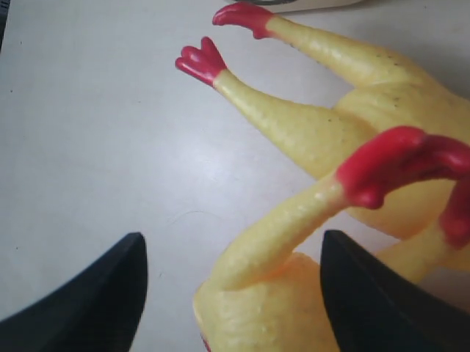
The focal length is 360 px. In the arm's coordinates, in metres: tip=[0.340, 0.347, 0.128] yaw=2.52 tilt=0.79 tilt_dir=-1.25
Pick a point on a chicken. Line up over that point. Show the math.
Chicken: pixel (393, 93)
Going straight down, the gripper lands at: (284, 245)
Error right in the image: about 0.030 m
Error up in the image: about 0.068 m
Image right, in the arm's axes = (cos(yaw), sin(yaw)) = (cos(2.52), sin(2.52)) = (-0.813, 0.582)
Image up, in the arm's axes = (-sin(yaw), cos(yaw)) = (-0.582, -0.813)
Move = error right * image right + error up * image up = 0.030 * (-0.813, 0.582) + 0.068 * (-0.582, -0.813) = (-0.064, -0.038) m
Goal = tip + move = (0.340, 0.347) + (-0.064, -0.038) = (0.276, 0.309) m
Distance to move = sqrt((-0.064)^2 + (-0.038)^2) = 0.074 m
Already lined up (within 0.02 m)? 0.074 >= 0.02, so no
